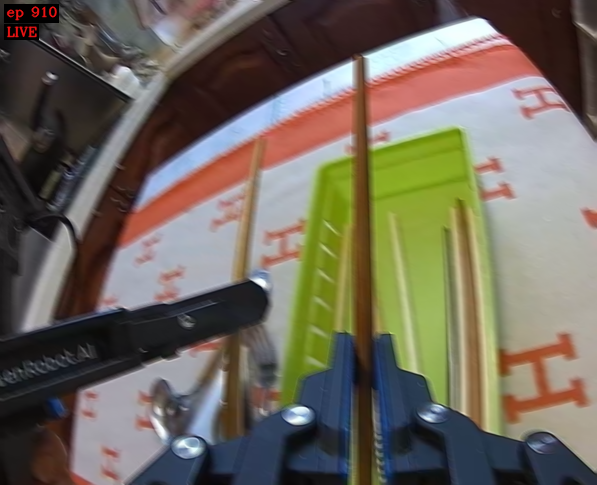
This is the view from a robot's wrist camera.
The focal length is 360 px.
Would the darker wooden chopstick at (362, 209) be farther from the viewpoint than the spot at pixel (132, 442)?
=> No
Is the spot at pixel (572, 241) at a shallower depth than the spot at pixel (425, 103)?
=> Yes
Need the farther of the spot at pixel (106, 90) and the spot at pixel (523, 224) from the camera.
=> The spot at pixel (106, 90)
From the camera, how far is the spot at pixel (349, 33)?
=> 786 mm
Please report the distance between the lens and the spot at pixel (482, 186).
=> 238 mm
